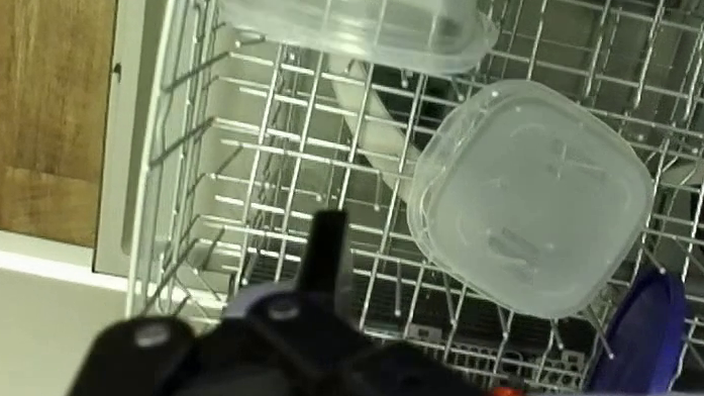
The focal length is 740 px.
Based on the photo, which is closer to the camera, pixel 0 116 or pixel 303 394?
pixel 303 394

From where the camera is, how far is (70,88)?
1121 mm

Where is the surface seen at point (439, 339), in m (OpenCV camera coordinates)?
(0.082, 0.130, 0.681)

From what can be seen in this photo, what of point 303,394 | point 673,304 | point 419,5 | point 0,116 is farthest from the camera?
point 0,116

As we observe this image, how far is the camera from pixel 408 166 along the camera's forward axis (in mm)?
583

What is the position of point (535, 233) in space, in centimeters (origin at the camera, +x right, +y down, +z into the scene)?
(12.7, 2.5, 50.4)

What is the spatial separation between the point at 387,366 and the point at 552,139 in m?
0.425

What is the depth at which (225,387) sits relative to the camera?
0.115 metres

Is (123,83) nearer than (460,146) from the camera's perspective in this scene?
No

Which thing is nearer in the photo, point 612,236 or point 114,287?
point 612,236

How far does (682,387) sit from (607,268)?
23.2 cm

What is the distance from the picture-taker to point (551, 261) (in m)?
0.508

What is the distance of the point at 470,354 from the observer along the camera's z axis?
656 millimetres

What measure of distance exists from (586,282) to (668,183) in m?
0.117

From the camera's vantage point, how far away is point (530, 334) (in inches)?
26.11

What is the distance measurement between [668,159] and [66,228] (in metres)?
0.942

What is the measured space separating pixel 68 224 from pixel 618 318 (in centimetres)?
91.5

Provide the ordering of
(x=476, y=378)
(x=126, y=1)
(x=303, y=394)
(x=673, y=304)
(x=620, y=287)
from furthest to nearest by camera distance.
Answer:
(x=126, y=1) > (x=476, y=378) > (x=620, y=287) > (x=673, y=304) > (x=303, y=394)

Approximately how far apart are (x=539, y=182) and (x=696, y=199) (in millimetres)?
188

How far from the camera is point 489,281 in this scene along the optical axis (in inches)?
20.57

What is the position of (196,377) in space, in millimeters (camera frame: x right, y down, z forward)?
(-23, 26, 112)

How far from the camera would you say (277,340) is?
11.0 centimetres

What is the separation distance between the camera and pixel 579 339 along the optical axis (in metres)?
0.635
